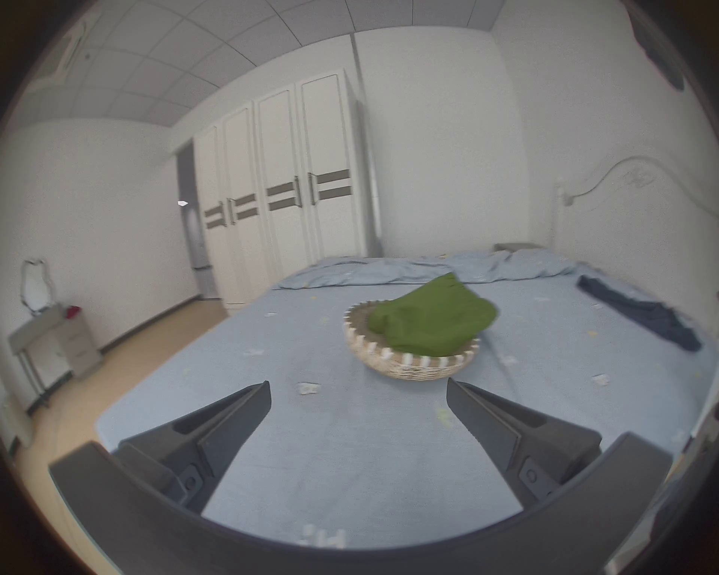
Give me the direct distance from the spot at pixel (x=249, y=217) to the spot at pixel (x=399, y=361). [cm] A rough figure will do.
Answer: 170 centimetres
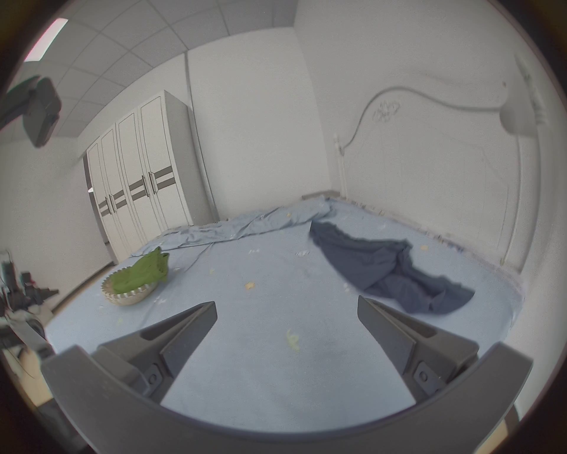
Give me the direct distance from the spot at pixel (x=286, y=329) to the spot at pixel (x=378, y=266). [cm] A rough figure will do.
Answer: 29 centimetres
